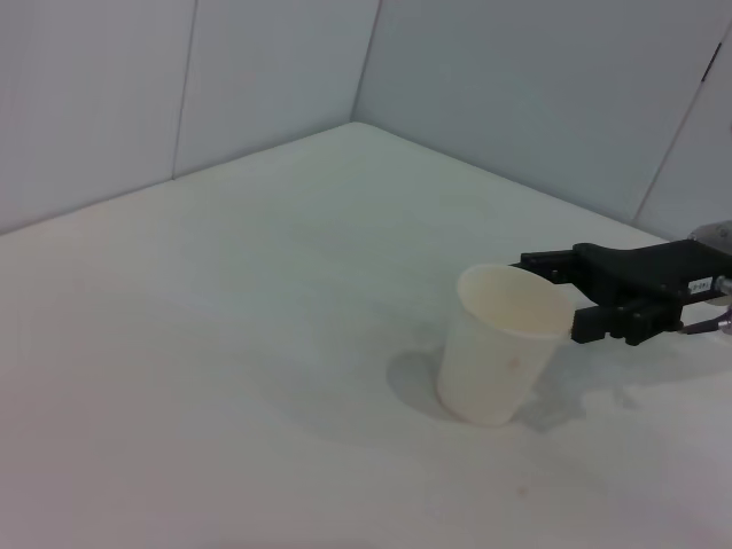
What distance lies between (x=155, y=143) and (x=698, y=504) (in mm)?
500

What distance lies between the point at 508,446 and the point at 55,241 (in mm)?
344

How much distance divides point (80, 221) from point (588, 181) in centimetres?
63.6

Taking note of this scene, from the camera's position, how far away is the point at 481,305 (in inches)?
17.45

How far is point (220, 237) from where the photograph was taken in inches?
22.63

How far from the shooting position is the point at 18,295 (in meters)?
0.436

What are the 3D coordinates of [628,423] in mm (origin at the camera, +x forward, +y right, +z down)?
(497, 184, 105)

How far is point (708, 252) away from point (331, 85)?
552mm

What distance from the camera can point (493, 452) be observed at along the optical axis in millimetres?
427

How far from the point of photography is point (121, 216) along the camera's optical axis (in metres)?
0.562

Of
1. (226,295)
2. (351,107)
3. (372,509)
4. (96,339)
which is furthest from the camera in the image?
(351,107)

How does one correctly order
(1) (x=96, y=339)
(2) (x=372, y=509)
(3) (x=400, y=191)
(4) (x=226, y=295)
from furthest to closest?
(3) (x=400, y=191) > (4) (x=226, y=295) > (1) (x=96, y=339) > (2) (x=372, y=509)

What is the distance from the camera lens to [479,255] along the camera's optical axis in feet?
2.268

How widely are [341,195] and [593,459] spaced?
0.387m

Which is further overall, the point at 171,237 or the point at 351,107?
the point at 351,107

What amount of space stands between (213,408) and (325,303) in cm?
15.6

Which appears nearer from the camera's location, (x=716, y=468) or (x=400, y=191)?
(x=716, y=468)

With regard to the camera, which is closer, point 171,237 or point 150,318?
point 150,318

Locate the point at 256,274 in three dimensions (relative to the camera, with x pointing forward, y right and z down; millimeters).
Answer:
(539, -85, 0)

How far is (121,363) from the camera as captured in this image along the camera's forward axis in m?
0.405

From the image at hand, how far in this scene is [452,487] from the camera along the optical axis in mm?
391

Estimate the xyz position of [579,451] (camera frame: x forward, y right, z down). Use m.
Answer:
(0.454, 0.137, 0.114)

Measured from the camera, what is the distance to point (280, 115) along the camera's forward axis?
805mm
